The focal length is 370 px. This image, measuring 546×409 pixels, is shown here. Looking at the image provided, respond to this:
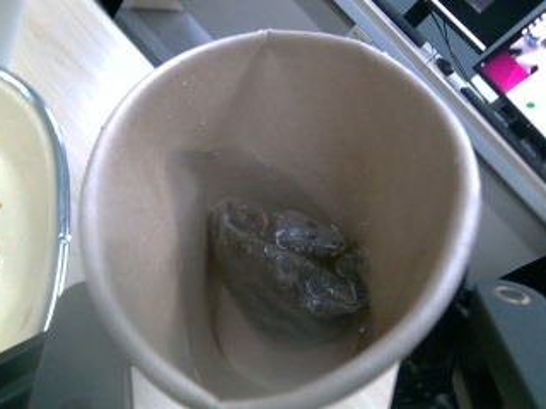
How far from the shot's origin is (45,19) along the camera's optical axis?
1.206ft

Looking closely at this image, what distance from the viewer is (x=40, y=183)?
12.8 centimetres

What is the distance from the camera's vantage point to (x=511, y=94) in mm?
1503

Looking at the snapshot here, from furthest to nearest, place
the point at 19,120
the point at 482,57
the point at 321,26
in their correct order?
the point at 482,57, the point at 321,26, the point at 19,120

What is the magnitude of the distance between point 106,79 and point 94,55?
0.122 ft

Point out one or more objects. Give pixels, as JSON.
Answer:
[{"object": "brown paper cup", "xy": [277, 222]}]

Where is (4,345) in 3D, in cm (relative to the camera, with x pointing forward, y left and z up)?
(10.5, 8.1, -4.3)

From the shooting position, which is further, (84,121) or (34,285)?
(84,121)

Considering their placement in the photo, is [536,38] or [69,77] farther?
[536,38]

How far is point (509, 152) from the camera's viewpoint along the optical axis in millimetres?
1342

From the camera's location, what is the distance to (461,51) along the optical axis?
1.523 meters

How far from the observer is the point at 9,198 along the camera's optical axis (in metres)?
0.135

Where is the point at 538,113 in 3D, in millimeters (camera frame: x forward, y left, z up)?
(1487, -1002, 347)

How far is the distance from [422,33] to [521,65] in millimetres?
379

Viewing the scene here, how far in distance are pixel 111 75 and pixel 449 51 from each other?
5.023 feet

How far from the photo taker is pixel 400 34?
131.7 centimetres

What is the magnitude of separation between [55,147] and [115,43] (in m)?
0.350

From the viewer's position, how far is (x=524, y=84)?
1.475 m
